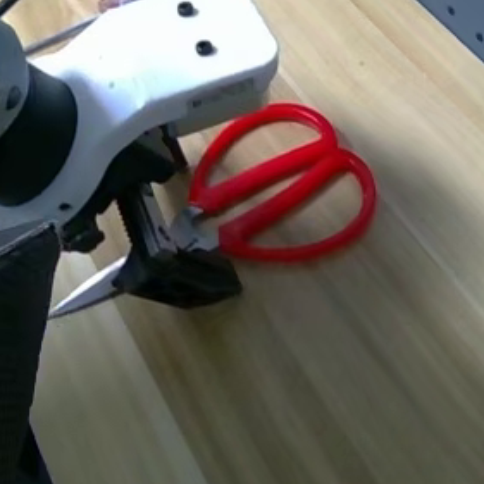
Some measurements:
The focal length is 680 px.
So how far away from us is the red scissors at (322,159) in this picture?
The red scissors at (322,159) sits about 33.9 cm away.
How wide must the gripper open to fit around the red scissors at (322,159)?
Something like 9.1 cm.
